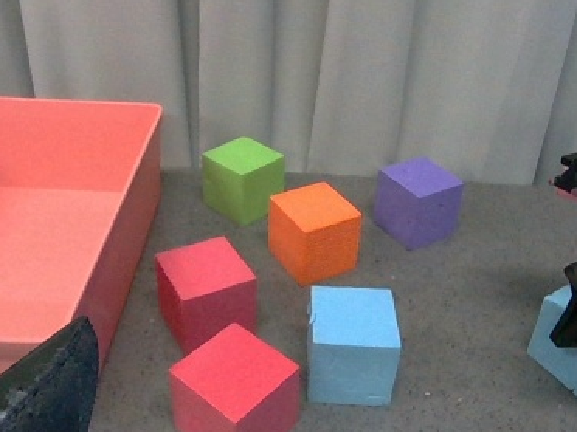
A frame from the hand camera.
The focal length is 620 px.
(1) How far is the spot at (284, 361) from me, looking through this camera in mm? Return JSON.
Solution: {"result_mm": 393}
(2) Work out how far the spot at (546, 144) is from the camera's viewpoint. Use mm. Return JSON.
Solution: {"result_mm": 718}
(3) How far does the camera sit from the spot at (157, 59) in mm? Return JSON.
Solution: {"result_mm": 656}
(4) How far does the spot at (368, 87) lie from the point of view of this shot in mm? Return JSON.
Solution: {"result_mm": 664}
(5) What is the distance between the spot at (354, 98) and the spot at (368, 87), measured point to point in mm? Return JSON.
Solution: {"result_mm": 19}
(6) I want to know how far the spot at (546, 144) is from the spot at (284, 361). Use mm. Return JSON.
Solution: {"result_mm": 478}
